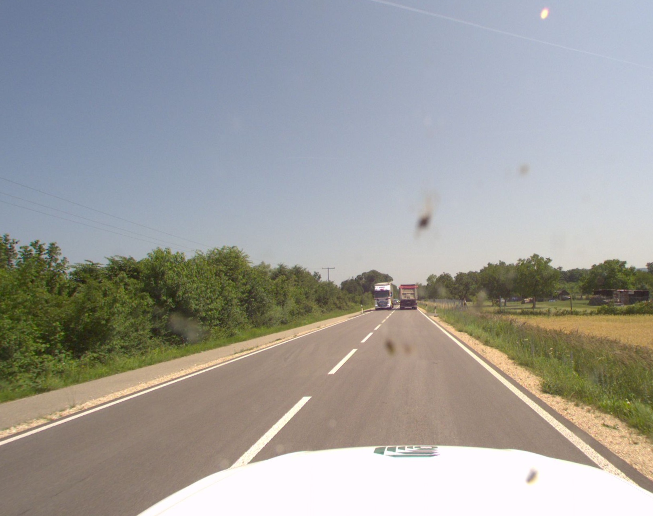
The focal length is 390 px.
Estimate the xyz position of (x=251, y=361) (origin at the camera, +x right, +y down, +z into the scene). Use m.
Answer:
(-1.97, 2.84, 11.22)

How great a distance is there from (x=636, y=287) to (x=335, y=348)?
241 feet

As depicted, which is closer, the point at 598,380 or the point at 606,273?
the point at 598,380

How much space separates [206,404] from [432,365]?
4.70 m

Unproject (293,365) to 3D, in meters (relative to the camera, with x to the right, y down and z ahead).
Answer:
(-0.74, 2.61, 9.66)

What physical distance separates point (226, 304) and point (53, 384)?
12.2m

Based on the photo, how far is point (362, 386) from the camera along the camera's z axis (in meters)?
6.72

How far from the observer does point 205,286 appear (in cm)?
1895

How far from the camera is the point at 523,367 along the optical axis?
820 centimetres

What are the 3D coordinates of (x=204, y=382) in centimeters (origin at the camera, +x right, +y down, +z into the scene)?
(-238, 251, 833)

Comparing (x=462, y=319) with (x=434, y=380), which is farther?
(x=462, y=319)

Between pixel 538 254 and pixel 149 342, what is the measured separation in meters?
59.1

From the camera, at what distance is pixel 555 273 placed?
181 ft

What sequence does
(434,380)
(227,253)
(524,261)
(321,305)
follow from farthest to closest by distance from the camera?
(524,261) > (321,305) > (227,253) > (434,380)

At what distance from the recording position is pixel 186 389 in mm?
7911

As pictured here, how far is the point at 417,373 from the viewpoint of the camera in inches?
300

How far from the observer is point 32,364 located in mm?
11609

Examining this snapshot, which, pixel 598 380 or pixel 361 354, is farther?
pixel 361 354

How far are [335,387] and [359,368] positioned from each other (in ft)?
6.13

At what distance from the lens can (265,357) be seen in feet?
38.5

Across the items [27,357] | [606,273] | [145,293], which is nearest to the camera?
[27,357]

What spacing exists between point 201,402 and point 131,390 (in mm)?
3142

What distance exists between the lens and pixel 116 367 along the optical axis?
12.6 metres
